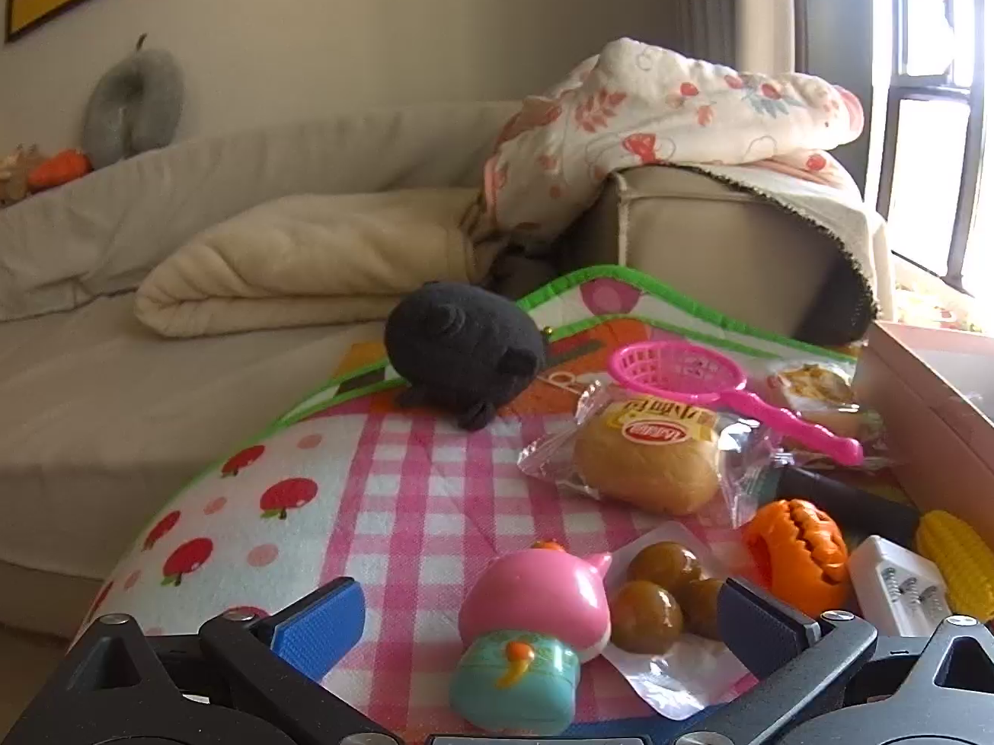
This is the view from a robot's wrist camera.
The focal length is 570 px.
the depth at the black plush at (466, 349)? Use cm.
About 30.0 centimetres.

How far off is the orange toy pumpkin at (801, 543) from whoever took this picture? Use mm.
About 203 millimetres.

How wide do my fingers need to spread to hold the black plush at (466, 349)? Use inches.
About 3.5 inches.

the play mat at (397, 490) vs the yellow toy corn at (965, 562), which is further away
The play mat.

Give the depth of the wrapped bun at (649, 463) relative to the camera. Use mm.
About 248 millimetres.

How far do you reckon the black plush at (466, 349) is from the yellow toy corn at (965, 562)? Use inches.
About 10.5 inches.

